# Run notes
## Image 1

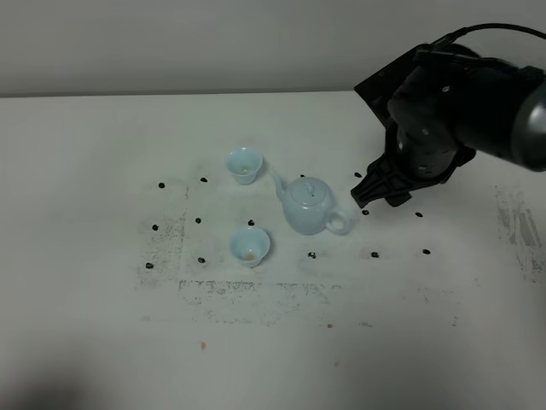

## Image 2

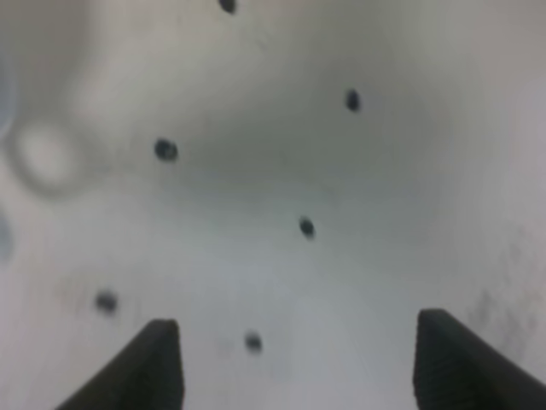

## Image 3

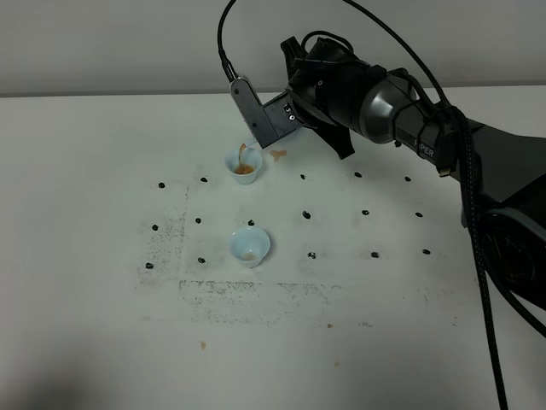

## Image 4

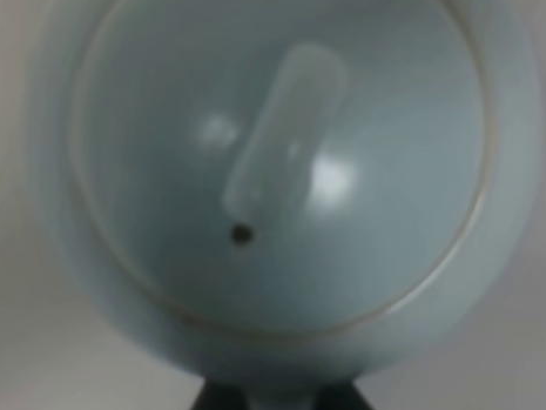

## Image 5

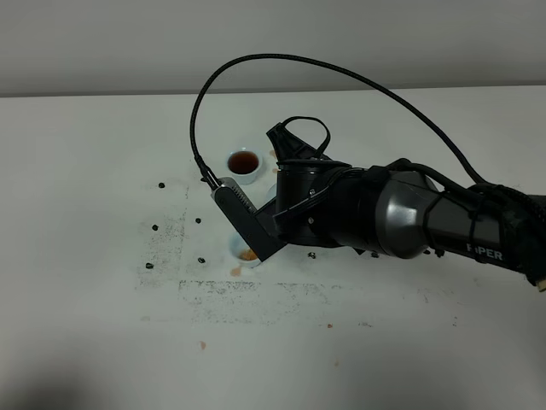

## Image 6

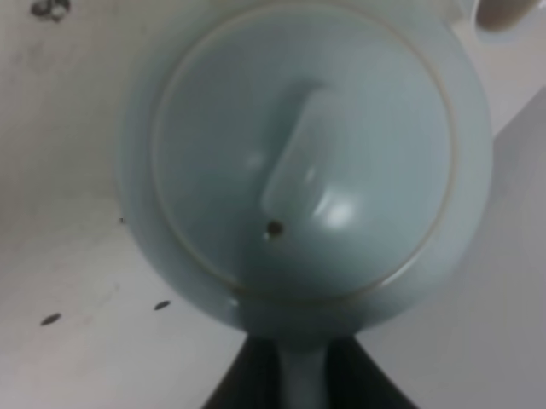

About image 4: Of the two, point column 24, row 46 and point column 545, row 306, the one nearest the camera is point column 24, row 46.
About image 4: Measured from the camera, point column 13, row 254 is twenty-one centimetres away.
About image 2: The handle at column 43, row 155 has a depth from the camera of twenty-one centimetres.
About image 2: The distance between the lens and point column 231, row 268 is twenty-five centimetres.
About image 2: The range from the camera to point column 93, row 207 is twenty-two centimetres.
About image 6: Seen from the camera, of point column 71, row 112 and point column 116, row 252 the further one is point column 116, row 252.
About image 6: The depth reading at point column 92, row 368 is thirty-three centimetres.
